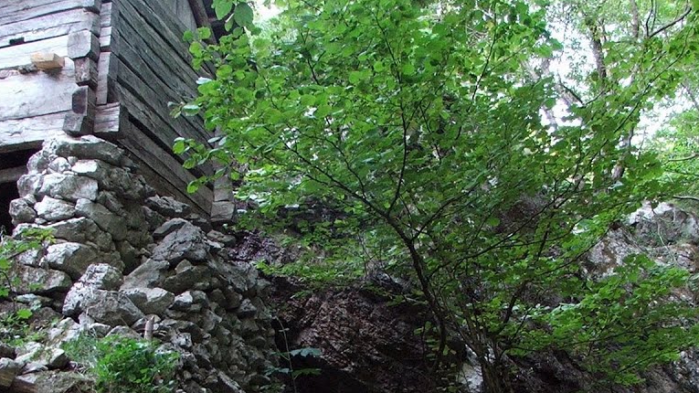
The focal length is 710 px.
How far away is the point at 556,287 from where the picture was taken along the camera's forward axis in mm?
6148

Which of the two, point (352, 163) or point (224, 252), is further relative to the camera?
point (224, 252)

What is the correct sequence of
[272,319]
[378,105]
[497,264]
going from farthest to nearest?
[272,319] → [497,264] → [378,105]

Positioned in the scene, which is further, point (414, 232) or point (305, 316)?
point (305, 316)

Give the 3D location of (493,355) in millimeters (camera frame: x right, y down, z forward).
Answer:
(1472, 1614, 7144)

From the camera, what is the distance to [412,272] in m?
6.67

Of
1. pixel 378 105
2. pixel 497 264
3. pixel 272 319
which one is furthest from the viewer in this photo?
pixel 272 319

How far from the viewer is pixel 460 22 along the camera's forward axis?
15.7ft

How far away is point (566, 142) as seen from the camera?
16.7 feet

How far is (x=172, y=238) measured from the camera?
708cm

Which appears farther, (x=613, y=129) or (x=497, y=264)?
(x=497, y=264)

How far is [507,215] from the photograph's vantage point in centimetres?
850

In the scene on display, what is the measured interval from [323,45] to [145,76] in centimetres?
397

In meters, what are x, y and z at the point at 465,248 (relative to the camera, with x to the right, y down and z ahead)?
(0.92, 0.41, 5.60)

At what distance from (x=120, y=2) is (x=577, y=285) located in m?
5.80

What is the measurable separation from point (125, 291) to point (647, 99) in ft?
14.4

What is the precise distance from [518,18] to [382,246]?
7.03 ft

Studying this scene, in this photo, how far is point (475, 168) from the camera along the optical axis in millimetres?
5113

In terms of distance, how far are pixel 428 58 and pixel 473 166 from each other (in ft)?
3.08

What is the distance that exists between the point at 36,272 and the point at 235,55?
263cm

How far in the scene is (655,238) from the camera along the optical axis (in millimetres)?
13977

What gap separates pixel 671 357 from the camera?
6284 millimetres

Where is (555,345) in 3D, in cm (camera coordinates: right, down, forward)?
(191, 138, 651)
